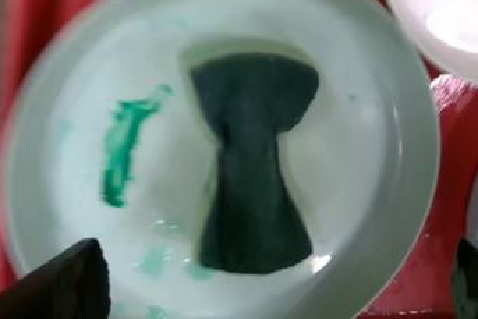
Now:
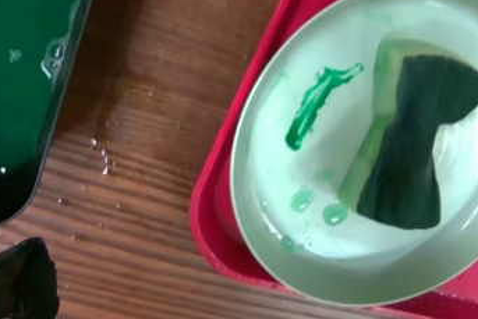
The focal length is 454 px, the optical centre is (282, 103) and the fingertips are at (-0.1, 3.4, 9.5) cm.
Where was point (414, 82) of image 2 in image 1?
[217, 94]
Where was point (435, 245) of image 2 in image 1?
[345, 268]
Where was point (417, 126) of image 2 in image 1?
[240, 145]
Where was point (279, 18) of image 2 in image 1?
[14, 56]
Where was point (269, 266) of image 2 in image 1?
out of view
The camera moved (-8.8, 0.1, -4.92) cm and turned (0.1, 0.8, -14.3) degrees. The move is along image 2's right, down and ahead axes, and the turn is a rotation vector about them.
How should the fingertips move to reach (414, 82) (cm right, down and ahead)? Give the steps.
Same point in image 1: (217, 94)
Lens distortion: small
Without the rotation = (217, 94) rotated by (-0.1, -0.8, 14.3) degrees = (215, 78)
Disparity in x = 215 - 414 = -199 px
Pixels from centre = 215 - 282 = -67 px
Depth = (focal length * move right - pixels from centre * move ahead) / disparity = (454 * (-8.8) - (-67) * (-4.92)) / (-199) = (-3995.2 - 329.64) / (-199) = -4324.84 / (-199) = 21.7 cm
Right of the camera = (x - centre x) * depth / focal length = (414 - 282) * 21.7 / 454 = 6.3 cm
Down from the camera = (y - centre y) * depth / focal length = (82 - 103) * 21.7 / 454 = -1.0 cm
From the fingertips = (right, down, depth) - fingertips = (6.3, -1.0, 21.7) - (-0.1, 3.4, 9.5) = (6.4, -4.4, 12.2) cm
Between the fingers? no
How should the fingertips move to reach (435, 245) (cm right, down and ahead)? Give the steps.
Same point in image 1: (345, 268)
Lens distortion: small
Without the rotation = (345, 268) rotated by (-0.1, -0.8, 14.3) degrees = (296, 278)
Disparity in x = 296 - 435 = -139 px
Pixels from centre = 296 - 282 = 14 px
Depth = (focal length * move right - pixels from centre * move ahead) / disparity = (454 * (-8.8) - 14 * (-4.92)) / (-139) = (-3995.2 - (-68.88)) / (-139) = -3926.32 / (-139) = 28.2 cm
Right of the camera ≈ 9.6 cm
Down from the camera ≈ 9.0 cm
From the fingertips = (right, down, depth) - fingertips = (9.6, 9.0, 28.2) - (-0.1, 3.4, 9.5) = (9.7, 5.6, 18.7) cm
Between the fingers? no
